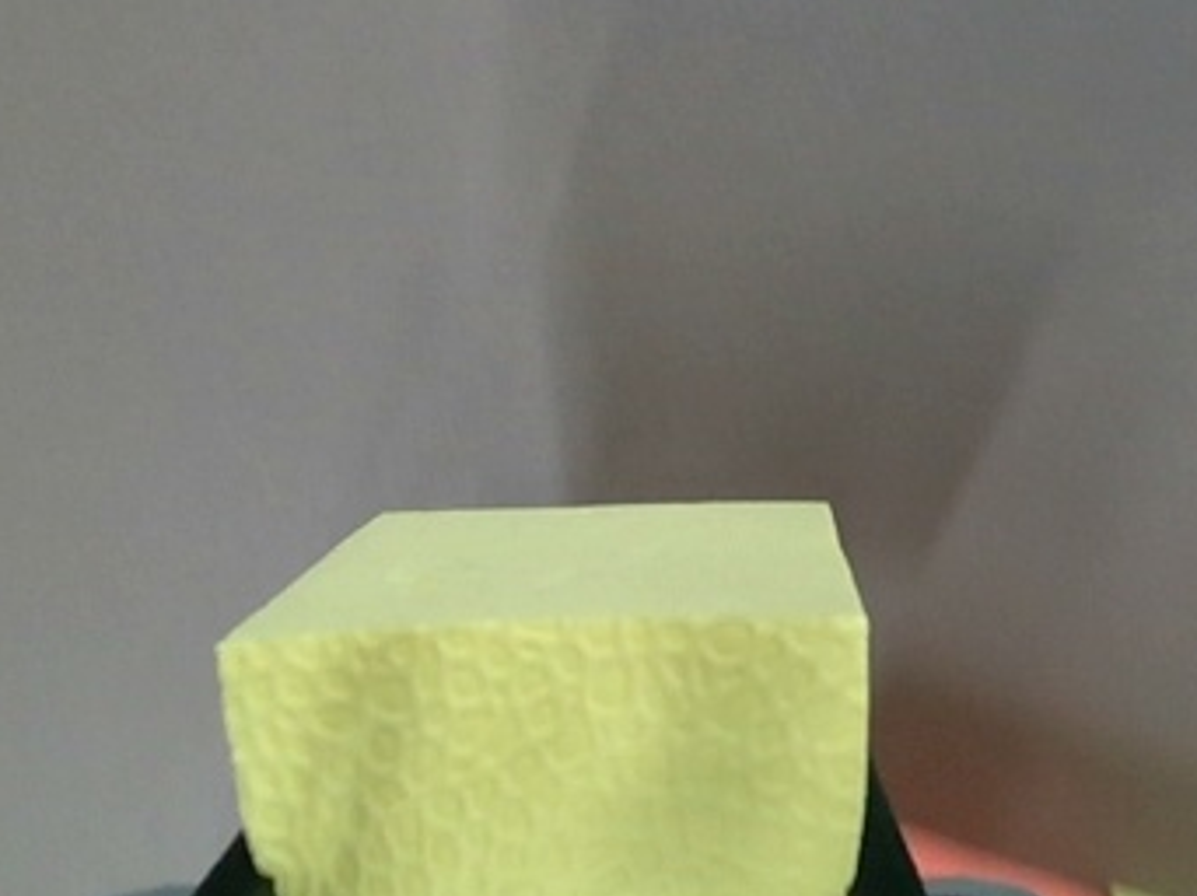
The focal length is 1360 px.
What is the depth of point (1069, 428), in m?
0.228
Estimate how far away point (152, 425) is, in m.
0.243
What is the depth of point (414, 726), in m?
0.121
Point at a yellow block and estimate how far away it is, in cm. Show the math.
Pixel: (547, 743)
Edge pixels: (246, 824), (859, 824)
Size in the image = 859 - 246 = 613 px
Real size ~ 5.5 cm
Depth = focal length * real size / size in the image = 1360 * 5.5 / 613 = 12.2 cm
